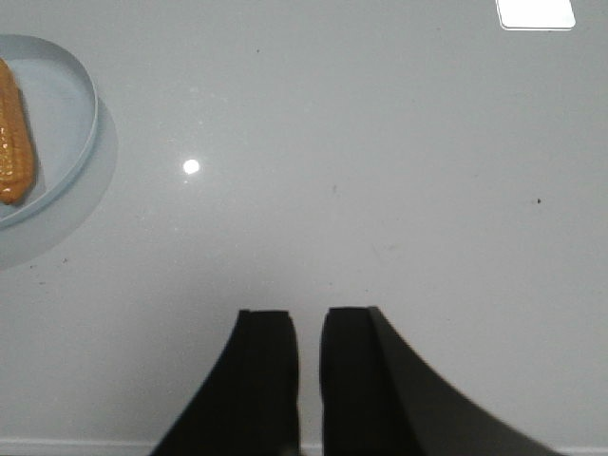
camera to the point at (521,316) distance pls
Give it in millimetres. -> That's 312 millimetres.
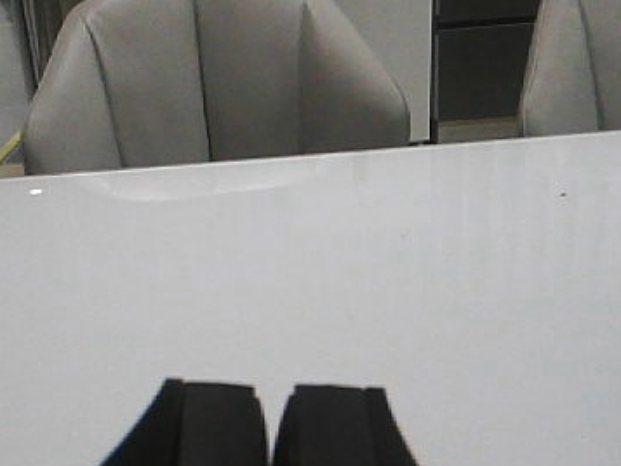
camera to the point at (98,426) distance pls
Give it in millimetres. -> That's 452 millimetres.
